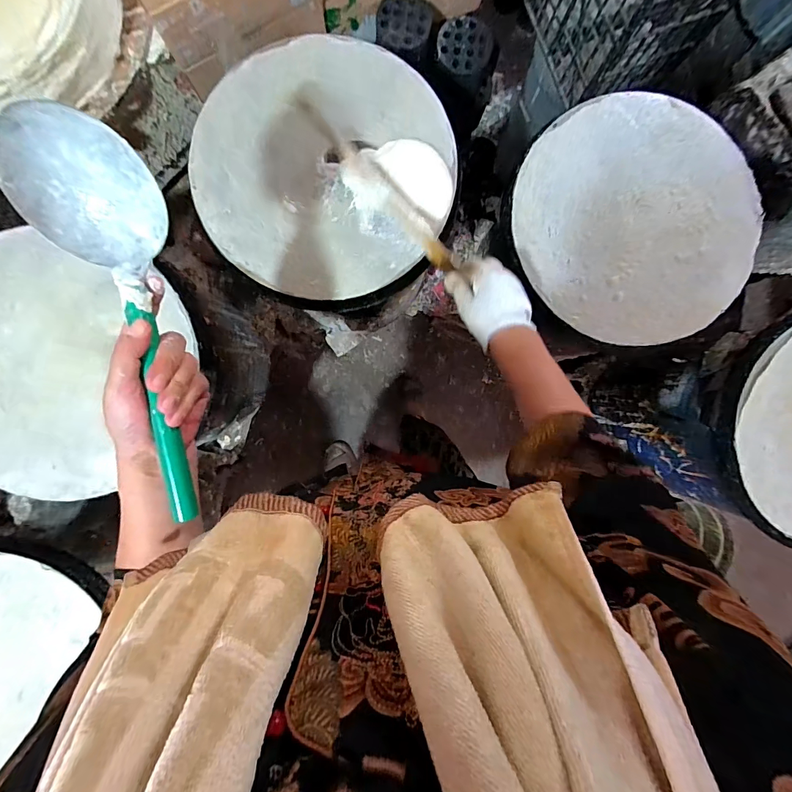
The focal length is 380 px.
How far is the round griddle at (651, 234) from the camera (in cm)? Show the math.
Opposite edges: (636, 91), (636, 348)
True span ≈ 38.3 cm
Span in the image = 348 − 91 = 257 px
Depth = focal length × true span / span in the image = 380 × 38.3 / 257 = 56.6 cm
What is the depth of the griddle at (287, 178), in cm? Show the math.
Opposite edges: (189, 169), (457, 169)
True span ≈ 37.6 cm
Span in the image = 457 − 189 = 268 px
Depth = focal length × true span / span in the image = 380 × 37.6 / 268 = 53.3 cm
